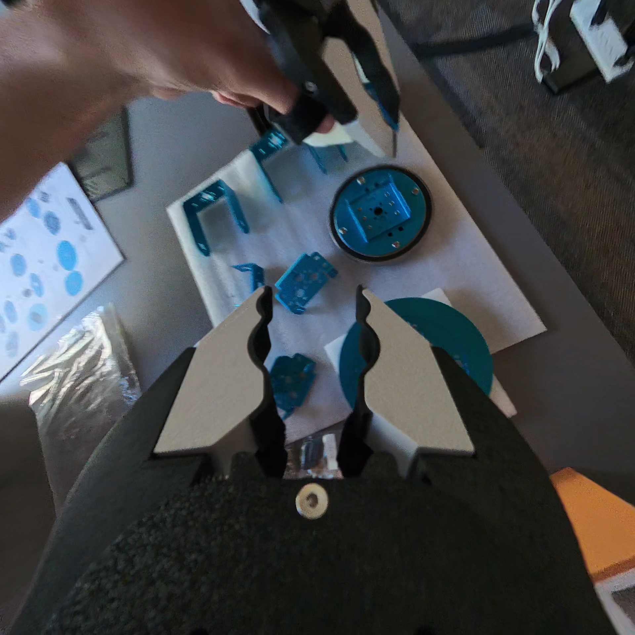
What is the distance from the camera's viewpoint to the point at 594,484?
7.15 inches

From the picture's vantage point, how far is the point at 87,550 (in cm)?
4.7

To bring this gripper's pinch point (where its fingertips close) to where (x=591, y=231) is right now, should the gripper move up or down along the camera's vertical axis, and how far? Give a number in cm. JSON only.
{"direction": "up", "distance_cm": 25.8}

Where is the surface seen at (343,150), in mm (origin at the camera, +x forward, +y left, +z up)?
(261, -25, 163)

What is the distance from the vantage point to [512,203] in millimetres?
239

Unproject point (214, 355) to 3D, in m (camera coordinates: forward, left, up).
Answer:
(0.089, 0.035, -0.013)

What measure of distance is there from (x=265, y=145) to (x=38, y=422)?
1.525 ft

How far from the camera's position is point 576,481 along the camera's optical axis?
19.3cm

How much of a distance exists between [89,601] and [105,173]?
488mm

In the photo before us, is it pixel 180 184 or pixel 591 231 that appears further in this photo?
pixel 591 231

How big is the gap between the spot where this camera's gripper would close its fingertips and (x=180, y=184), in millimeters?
295

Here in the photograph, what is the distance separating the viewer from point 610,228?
2.734ft

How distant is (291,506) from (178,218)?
0.362m

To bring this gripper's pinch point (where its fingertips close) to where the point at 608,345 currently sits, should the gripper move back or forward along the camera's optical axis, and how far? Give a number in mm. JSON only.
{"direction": "forward", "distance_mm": 60}

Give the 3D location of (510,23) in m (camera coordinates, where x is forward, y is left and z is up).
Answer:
(0.973, -0.705, 1.074)

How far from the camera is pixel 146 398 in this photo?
75 millimetres

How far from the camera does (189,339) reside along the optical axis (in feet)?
1.025

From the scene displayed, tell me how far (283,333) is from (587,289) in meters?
1.046

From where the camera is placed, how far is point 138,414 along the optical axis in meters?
0.070

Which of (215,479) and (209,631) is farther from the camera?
(215,479)

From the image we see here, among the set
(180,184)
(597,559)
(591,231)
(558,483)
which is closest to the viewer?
(597,559)

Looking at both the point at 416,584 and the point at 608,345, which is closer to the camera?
the point at 416,584

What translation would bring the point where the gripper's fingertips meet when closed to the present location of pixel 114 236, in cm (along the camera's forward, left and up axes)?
(20.6, 27.1, 9.3)

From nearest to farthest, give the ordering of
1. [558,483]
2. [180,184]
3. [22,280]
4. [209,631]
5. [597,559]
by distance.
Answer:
[209,631] → [597,559] → [558,483] → [180,184] → [22,280]

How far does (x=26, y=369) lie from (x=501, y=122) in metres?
1.429

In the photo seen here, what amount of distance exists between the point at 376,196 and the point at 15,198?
27.3 centimetres

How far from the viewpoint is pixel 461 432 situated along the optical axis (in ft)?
0.215
